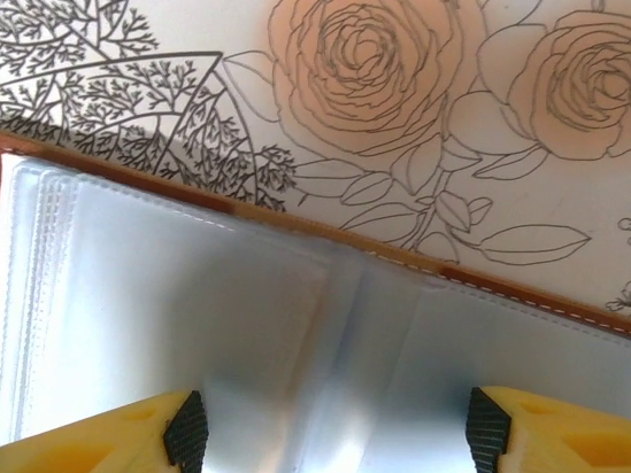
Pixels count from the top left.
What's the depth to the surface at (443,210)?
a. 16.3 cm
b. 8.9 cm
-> b. 8.9 cm
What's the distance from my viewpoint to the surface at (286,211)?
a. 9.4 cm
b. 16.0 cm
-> a. 9.4 cm
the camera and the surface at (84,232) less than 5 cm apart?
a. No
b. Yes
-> a. No
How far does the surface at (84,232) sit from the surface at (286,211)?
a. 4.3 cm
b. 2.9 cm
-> a. 4.3 cm
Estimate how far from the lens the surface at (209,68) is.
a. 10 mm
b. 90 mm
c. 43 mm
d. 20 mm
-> b. 90 mm
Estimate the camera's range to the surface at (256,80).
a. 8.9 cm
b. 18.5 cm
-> a. 8.9 cm
